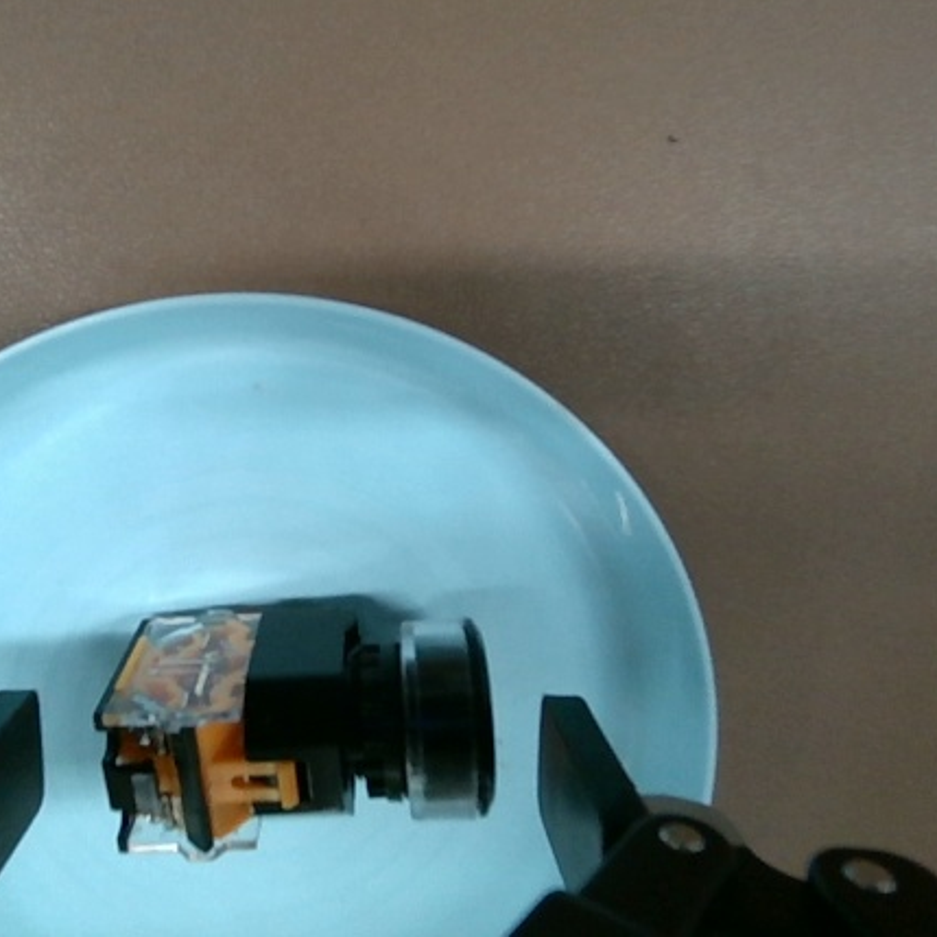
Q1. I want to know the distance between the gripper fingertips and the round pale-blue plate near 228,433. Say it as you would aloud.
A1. six centimetres

